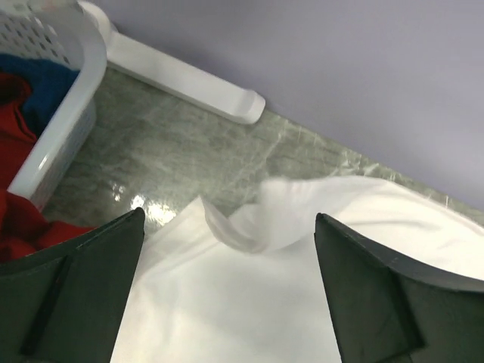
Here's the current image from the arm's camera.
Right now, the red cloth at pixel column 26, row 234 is 120 millimeters from the gripper tips.
